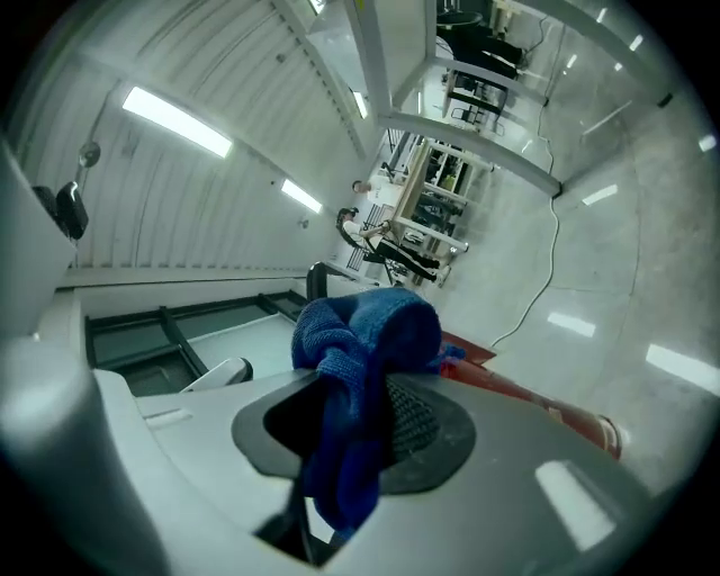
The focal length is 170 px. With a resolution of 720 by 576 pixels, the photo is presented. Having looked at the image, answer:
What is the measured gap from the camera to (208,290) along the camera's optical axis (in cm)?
191.6

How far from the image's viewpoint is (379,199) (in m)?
2.451

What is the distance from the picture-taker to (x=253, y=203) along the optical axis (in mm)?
2219

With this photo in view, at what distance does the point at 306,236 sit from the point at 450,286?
336.4 centimetres

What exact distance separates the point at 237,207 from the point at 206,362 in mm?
2023

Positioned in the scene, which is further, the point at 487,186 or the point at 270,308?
the point at 270,308

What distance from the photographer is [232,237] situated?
85.39 inches

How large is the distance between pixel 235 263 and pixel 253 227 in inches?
25.79

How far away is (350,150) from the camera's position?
3565 millimetres

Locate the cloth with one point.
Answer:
(360,339)

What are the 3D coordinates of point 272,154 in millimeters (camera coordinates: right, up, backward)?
(-1174, 1796, -1894)

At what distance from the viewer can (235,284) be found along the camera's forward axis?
2329 millimetres

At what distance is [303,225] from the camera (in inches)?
118.70

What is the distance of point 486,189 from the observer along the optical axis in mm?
1307

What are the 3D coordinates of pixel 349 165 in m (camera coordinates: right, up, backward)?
(-0.202, 3.019, -3.862)

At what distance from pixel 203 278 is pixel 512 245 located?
302.9 centimetres

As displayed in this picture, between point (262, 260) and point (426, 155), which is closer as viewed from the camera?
point (426, 155)
